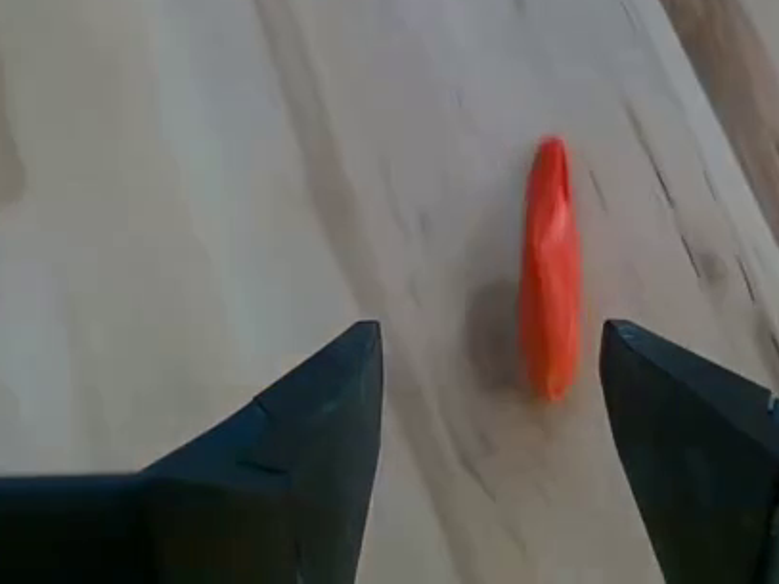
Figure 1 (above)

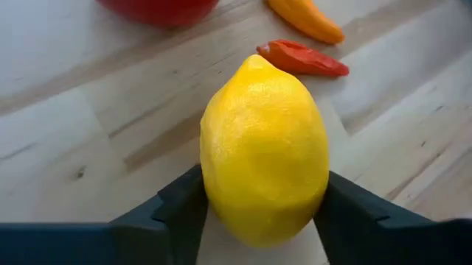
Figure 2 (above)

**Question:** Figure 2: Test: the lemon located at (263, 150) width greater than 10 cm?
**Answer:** Nope

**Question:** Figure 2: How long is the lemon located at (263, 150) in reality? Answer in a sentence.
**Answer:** The estimate for the length of the lemon located at (263, 150) is 6.9 cm.

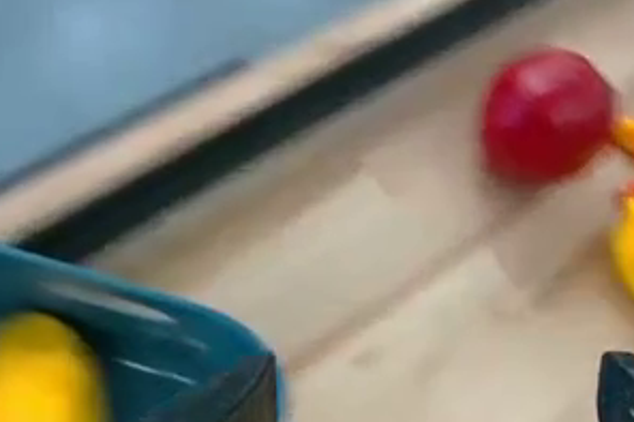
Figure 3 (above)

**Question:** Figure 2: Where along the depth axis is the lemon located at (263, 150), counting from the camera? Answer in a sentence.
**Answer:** Measured from the camera, the lemon located at (263, 150) is 7.5 cm away.

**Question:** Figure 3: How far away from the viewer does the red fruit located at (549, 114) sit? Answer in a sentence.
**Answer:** In camera coordinates, the red fruit located at (549, 114) has a depth of 32.6 cm.

